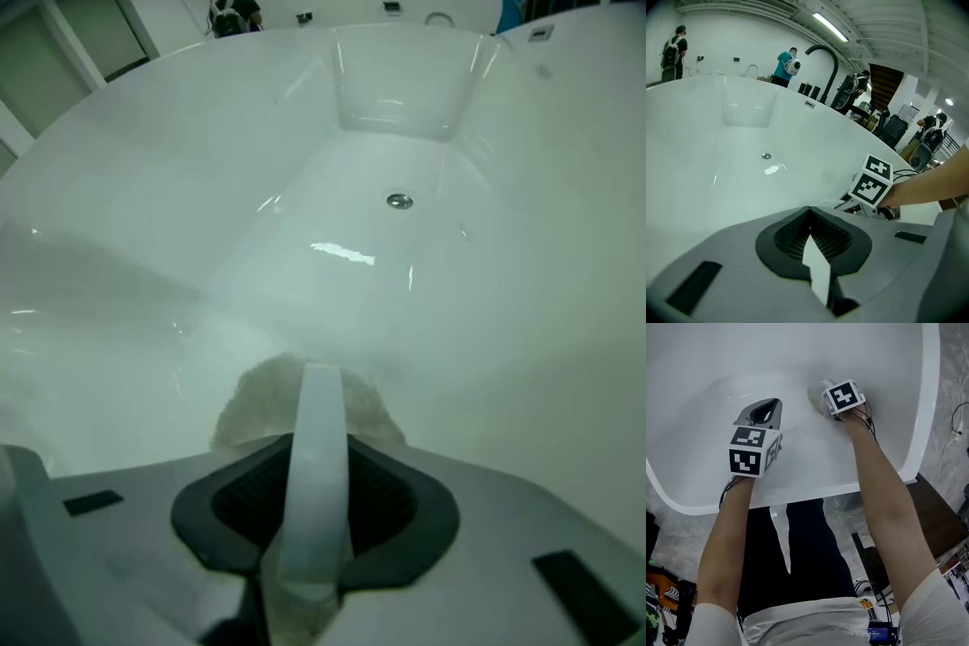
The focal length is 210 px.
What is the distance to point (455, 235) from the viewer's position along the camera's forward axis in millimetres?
387

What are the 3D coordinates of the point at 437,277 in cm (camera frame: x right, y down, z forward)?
(21.1, -8.6, 35.2)

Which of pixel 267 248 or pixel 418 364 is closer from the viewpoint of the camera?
pixel 418 364

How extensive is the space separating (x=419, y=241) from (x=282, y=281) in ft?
0.965

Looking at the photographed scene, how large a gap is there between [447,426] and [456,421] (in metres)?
0.016

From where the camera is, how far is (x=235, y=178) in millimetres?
468

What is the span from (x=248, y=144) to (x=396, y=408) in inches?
28.97

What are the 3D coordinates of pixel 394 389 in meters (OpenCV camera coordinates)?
(0.106, 0.097, 0.287)

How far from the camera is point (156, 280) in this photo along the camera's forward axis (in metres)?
0.375

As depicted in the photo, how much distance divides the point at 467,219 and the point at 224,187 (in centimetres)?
60.0

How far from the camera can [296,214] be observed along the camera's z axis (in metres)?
0.482

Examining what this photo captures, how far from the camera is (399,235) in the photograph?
0.410m

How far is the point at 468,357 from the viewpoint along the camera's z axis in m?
0.286

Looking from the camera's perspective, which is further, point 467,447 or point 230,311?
point 230,311

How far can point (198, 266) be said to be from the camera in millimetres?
428

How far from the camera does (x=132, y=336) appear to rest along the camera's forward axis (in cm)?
33.1

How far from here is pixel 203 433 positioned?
0.282 m

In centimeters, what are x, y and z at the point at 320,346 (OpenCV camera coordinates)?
(-0.3, 3.7, 33.6)

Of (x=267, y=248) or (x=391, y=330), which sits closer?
(x=391, y=330)

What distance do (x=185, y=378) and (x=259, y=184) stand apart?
1.743ft

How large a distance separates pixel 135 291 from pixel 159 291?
0.169 feet

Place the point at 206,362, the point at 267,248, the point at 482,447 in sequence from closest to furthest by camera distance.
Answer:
the point at 482,447
the point at 206,362
the point at 267,248

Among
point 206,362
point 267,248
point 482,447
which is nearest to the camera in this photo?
point 482,447
